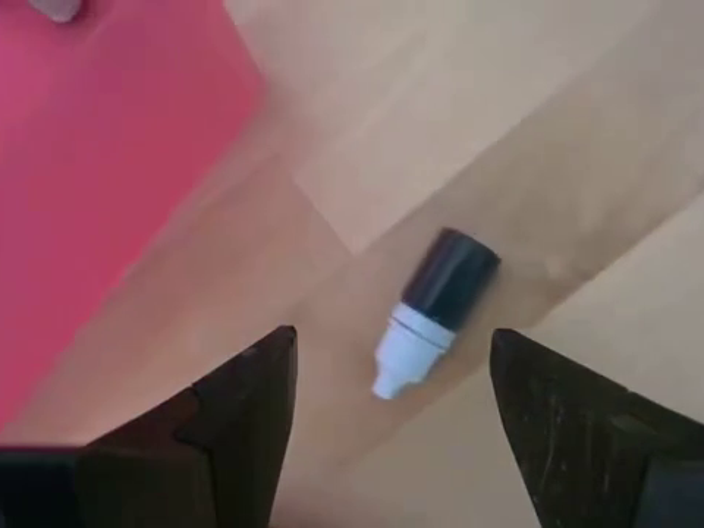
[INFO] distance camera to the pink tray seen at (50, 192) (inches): 7.5
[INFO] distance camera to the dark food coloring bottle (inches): 5.0
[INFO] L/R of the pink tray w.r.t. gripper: left
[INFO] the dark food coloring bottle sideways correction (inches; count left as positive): -0.5
